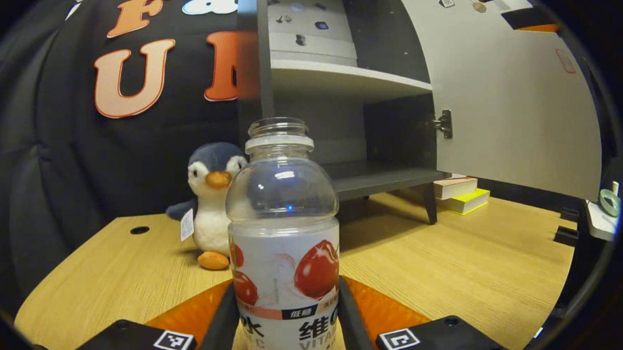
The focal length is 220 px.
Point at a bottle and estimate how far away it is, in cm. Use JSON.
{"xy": [285, 254], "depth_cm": 9.9}
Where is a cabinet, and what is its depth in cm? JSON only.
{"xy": [343, 80], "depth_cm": 28.7}
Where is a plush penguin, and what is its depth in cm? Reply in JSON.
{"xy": [208, 201], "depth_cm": 29.3}
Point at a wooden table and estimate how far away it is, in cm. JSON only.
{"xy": [119, 275], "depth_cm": 25.3}
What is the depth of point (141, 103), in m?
0.506
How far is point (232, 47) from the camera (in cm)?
53.3
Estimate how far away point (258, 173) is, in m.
0.113
